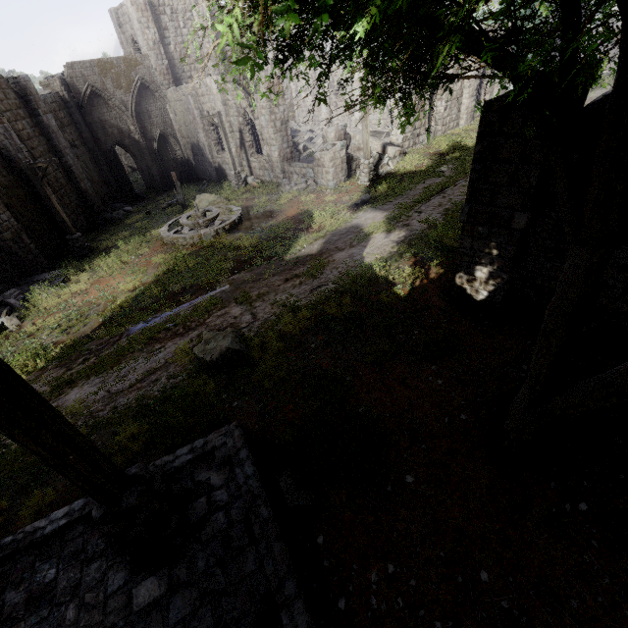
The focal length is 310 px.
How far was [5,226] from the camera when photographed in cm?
1452

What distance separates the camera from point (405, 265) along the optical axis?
10.5 metres

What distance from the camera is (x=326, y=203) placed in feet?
53.3

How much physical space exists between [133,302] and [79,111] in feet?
72.9

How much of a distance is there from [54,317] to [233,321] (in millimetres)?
7685

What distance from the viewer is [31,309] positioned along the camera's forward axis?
12539 mm

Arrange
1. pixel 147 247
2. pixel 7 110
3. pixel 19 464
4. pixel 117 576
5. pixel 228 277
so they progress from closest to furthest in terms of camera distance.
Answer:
pixel 117 576 → pixel 19 464 → pixel 228 277 → pixel 147 247 → pixel 7 110

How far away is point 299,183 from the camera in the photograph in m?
19.2

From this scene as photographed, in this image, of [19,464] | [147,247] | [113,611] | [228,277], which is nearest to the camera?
[113,611]

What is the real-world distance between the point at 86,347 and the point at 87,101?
2467cm

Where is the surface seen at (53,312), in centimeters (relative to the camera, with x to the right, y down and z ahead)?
(-1005, -6, 1211)

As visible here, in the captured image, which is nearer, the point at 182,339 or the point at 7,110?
the point at 182,339

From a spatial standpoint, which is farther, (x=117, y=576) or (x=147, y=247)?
(x=147, y=247)

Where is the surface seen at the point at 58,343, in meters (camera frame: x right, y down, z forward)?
(-8.48, 0.99, 10.42)

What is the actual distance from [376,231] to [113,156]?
84.0 feet

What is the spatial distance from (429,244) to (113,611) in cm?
1166

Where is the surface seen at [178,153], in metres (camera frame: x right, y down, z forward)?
(-13.02, -15.37, 30.08)

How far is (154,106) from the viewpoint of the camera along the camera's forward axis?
27391 mm

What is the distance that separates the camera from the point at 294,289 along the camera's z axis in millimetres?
10352

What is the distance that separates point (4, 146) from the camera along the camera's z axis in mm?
15844

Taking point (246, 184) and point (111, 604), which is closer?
point (111, 604)

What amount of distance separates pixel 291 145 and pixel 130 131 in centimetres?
1613

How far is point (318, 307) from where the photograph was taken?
9484 millimetres
